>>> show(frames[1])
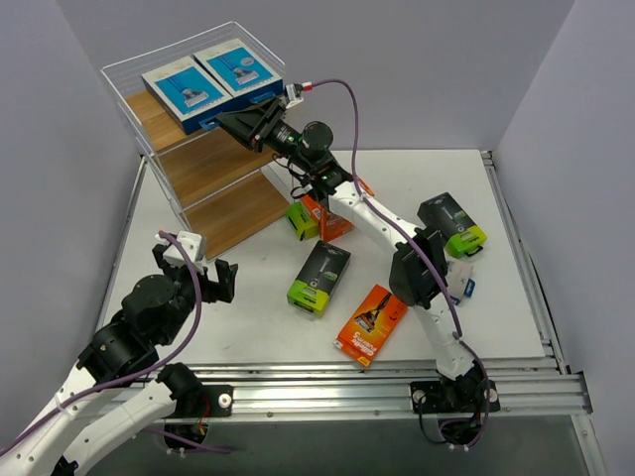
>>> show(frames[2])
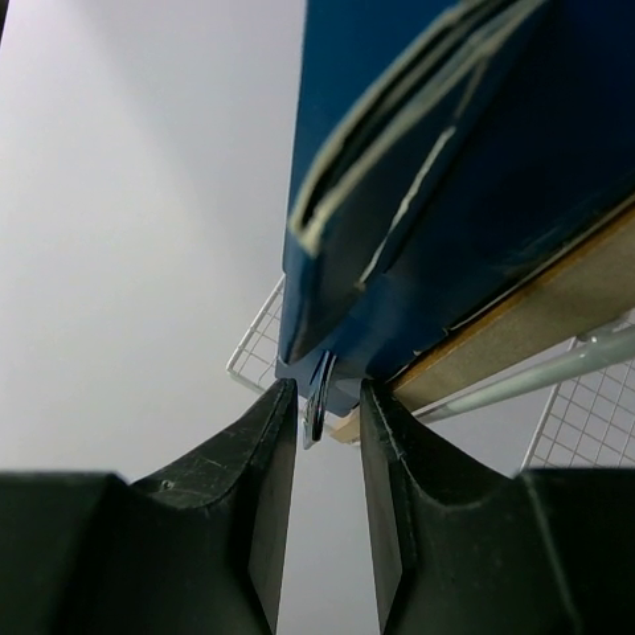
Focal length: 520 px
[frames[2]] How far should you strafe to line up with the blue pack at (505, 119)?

0.7 inches right.

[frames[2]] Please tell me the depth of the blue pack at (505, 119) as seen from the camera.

1.7 inches.

